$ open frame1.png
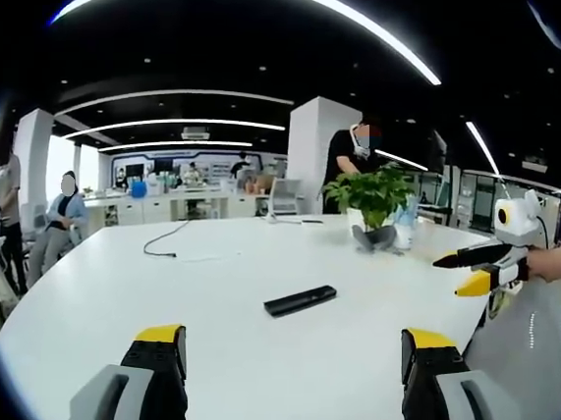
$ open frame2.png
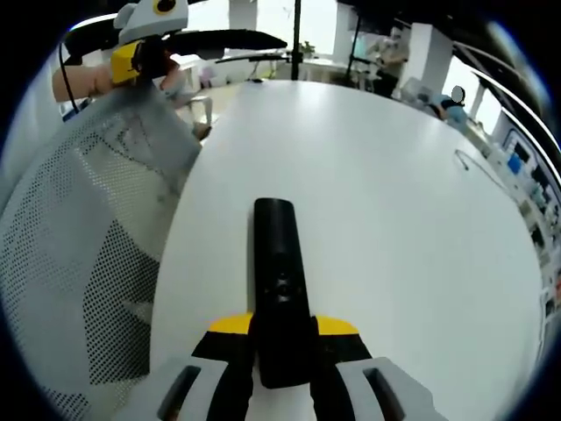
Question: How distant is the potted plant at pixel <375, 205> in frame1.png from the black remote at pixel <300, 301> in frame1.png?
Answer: distance from the black remote at pixel <300, 301> in frame1.png to the potted plant at pixel <375, 205> in frame1.png is roughly 20.7 in

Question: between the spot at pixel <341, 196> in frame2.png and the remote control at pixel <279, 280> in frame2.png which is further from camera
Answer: Given the spot at pixel <341, 196> in frame2.png and the remote control at pixel <279, 280> in frame2.png, the farther one from the lens is the spot at pixel <341, 196> in frame2.png.

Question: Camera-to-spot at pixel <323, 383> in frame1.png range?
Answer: The spot at pixel <323, 383> in frame1.png sits 7.0 in from the camera.

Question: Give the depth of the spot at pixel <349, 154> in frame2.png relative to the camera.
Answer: Relative to the camera, the spot at pixel <349, 154> in frame2.png sits at a depth of 9.5 in.

